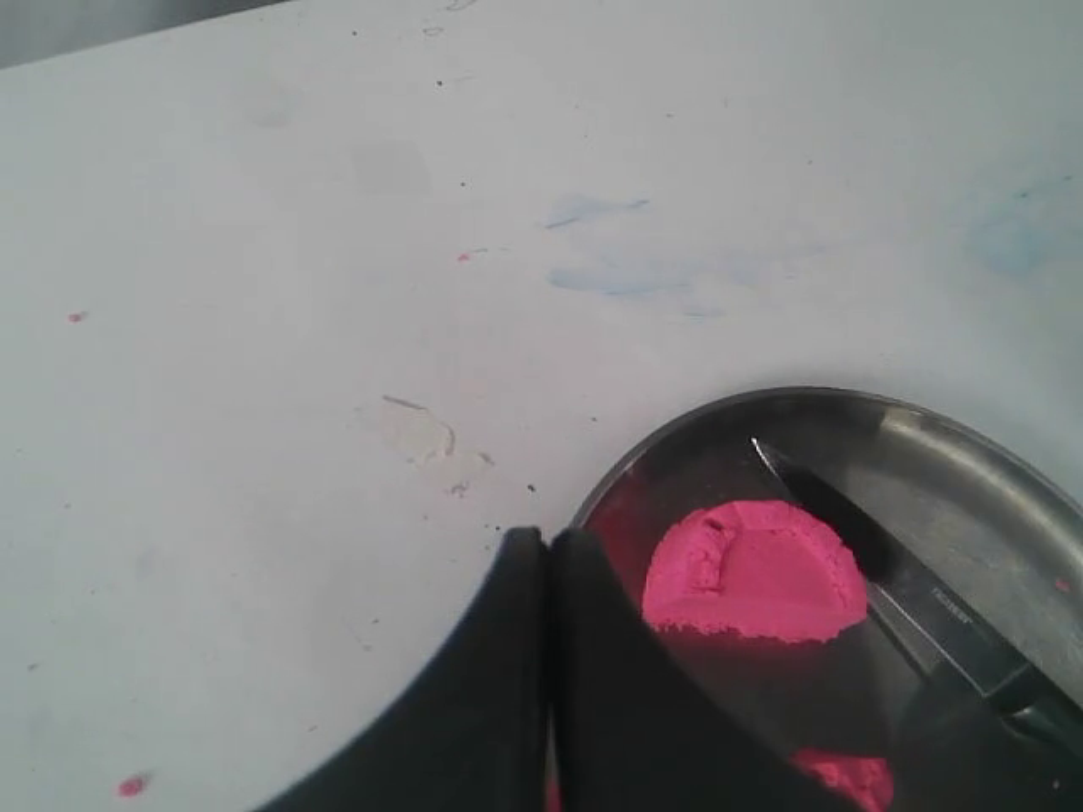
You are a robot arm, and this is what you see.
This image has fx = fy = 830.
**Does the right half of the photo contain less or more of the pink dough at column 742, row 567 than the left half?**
more

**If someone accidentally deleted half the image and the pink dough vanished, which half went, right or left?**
right

